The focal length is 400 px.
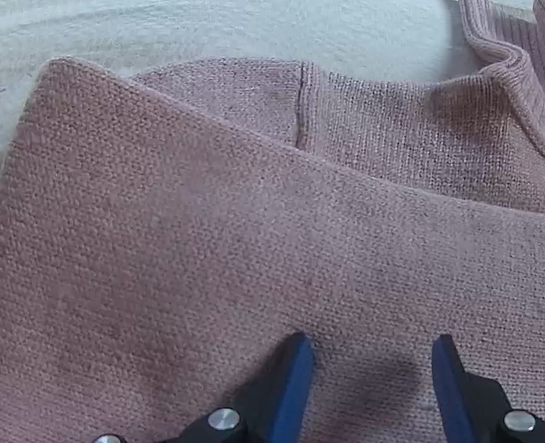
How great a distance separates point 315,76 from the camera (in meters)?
0.15

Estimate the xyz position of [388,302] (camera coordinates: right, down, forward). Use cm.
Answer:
(3.5, 2.5, 11.8)

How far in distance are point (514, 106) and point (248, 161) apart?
116mm

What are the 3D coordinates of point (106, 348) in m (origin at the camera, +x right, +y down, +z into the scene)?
(-0.050, 0.035, 0.105)

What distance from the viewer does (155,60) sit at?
0.17 m

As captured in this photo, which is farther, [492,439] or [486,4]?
[486,4]

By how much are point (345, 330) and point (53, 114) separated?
0.372ft

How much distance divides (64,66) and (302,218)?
0.09 meters

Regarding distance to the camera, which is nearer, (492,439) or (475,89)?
(492,439)

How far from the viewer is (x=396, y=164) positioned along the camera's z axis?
5.76 inches

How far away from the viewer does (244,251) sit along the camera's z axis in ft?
0.39

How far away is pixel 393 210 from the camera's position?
13.2cm

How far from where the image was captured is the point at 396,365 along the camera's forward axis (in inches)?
4.33

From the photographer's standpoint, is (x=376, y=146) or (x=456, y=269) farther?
(x=376, y=146)

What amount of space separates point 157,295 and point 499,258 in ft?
0.37

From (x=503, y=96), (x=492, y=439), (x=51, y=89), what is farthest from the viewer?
(x=503, y=96)

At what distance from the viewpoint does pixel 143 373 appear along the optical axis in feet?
0.34

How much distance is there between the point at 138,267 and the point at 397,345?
3.17 inches

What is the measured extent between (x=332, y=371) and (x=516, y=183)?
0.357 ft

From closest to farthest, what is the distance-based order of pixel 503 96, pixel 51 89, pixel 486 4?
pixel 51 89, pixel 503 96, pixel 486 4

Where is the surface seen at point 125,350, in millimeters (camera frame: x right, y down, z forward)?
(-44, 35, 106)

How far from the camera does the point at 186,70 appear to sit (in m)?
0.15

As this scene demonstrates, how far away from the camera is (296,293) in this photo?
0.384ft
